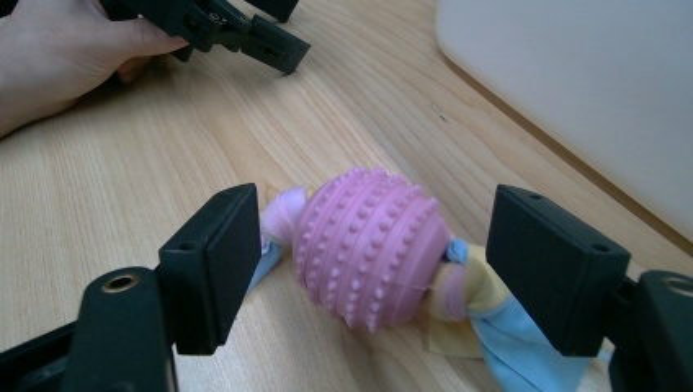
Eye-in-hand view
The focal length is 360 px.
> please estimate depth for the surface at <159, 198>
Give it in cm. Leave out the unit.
19.1
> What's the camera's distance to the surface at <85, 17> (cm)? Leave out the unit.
20.1
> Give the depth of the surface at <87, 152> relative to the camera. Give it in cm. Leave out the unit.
21.6
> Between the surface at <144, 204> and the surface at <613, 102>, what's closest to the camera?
surface at <613, 102>
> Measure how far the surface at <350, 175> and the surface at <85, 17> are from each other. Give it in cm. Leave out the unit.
19.2
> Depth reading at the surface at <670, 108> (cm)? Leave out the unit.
12.6
